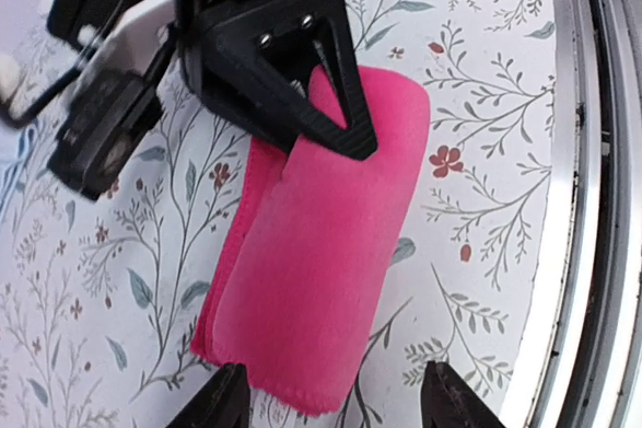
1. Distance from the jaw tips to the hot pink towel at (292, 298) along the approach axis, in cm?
3 cm
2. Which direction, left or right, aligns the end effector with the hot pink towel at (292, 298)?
left
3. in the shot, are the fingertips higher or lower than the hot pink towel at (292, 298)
lower
